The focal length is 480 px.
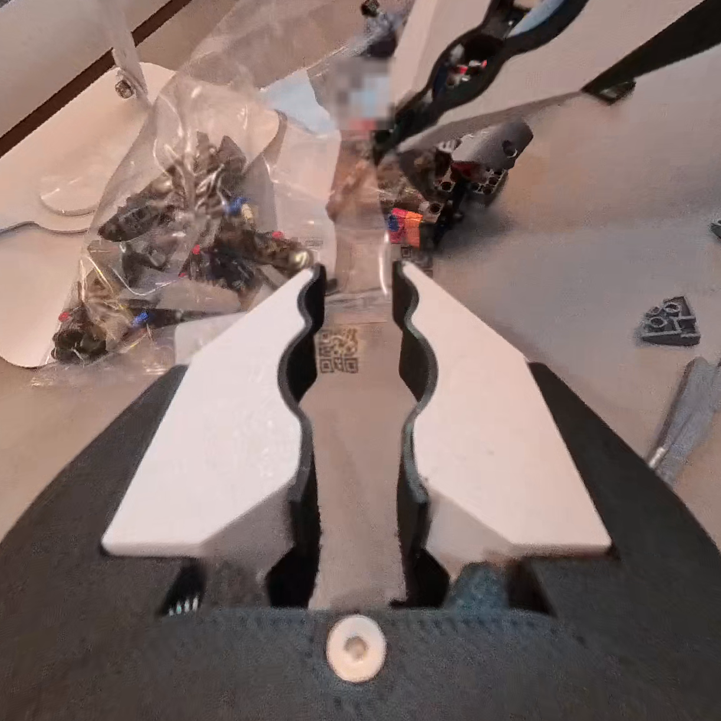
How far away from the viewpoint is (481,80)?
0.14 m

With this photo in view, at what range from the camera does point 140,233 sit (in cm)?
25.1

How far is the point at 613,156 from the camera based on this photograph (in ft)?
0.90

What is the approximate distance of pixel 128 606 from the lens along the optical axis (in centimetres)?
5.9

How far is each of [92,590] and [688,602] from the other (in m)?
0.07

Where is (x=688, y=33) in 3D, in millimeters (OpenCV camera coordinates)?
(91, -92, 123)

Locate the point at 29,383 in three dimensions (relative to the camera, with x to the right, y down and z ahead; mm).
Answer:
(-174, 10, 252)

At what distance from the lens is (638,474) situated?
0.243 ft

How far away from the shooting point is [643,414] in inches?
8.41

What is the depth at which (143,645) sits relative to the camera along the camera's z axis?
52 millimetres

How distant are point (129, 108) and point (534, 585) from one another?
38.9 centimetres

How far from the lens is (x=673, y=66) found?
297 mm

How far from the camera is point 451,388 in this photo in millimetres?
89

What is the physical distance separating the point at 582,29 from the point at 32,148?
0.36 meters

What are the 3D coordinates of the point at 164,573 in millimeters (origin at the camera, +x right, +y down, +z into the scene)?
(-24, 26, 62)

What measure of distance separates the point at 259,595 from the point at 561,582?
0.04 metres
